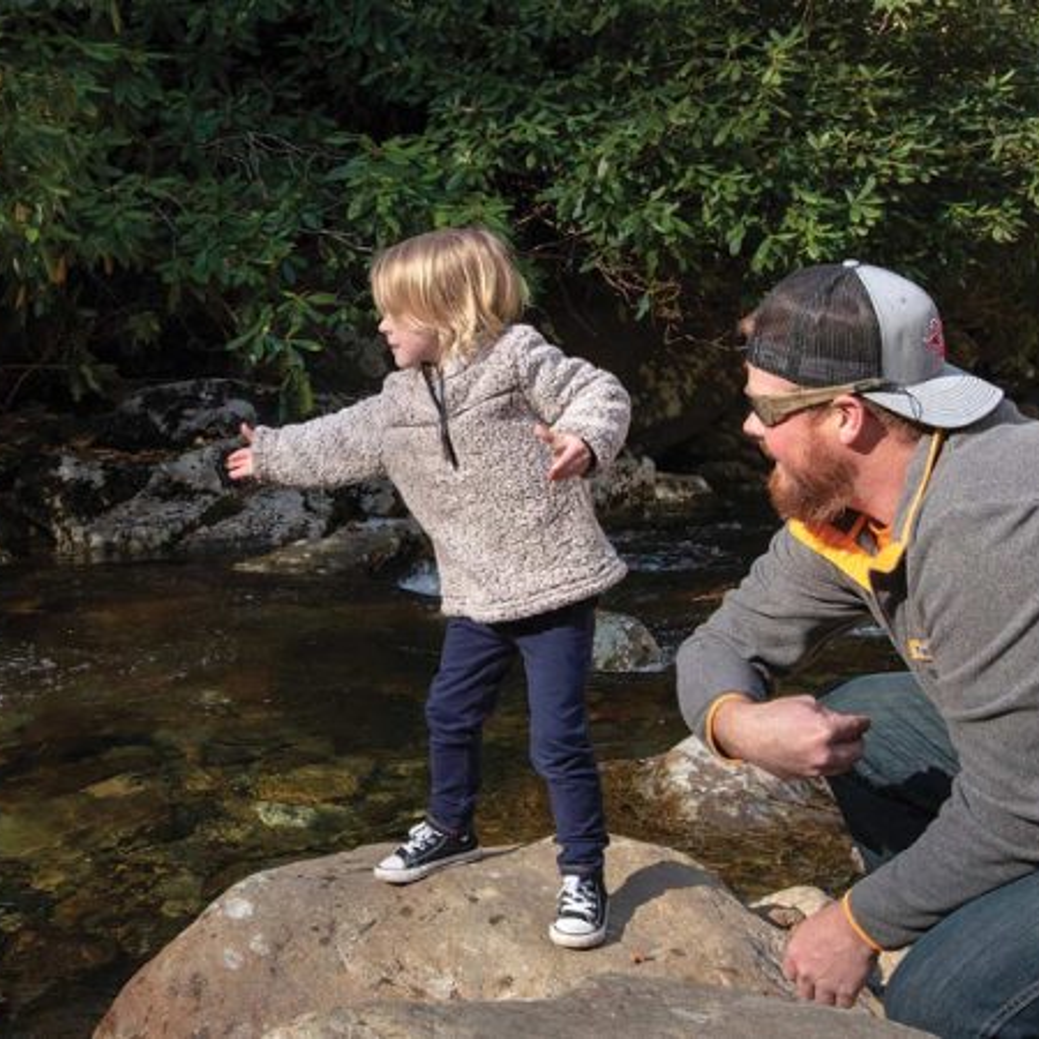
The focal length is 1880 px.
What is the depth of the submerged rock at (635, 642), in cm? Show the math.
Opposite edges: (592, 654), (669, 655)
Real span ≈ 26.7 cm
Span in the image = √((669 - 592)² + (655 - 654)²) = 77 px
Depth = focal length × real span / span in the image = 1880 × 26.7 / 77 = 651.9 cm
